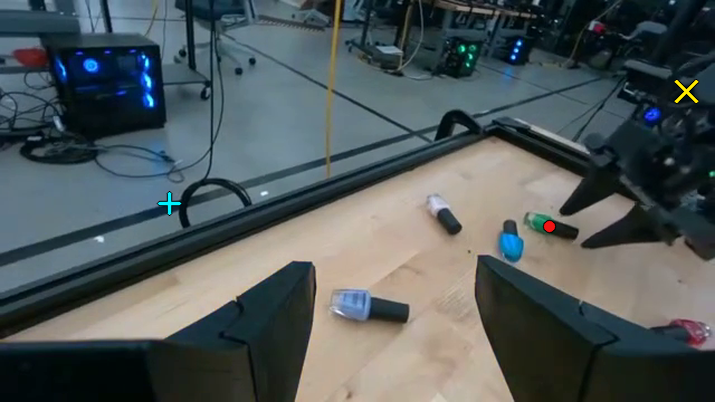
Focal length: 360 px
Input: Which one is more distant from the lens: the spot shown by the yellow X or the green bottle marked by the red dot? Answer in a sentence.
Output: Of the spot shown by the yellow X and the green bottle marked by the red dot, the one with the larger depth is the green bottle marked by the red dot.
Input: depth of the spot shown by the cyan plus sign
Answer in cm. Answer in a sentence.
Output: From where the picture was taken, the spot shown by the cyan plus sign is about 166 cm away.
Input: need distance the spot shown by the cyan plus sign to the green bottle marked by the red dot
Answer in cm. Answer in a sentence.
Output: Measured point to point, the spot shown by the cyan plus sign and the green bottle marked by the red dot are 165 cm apart.
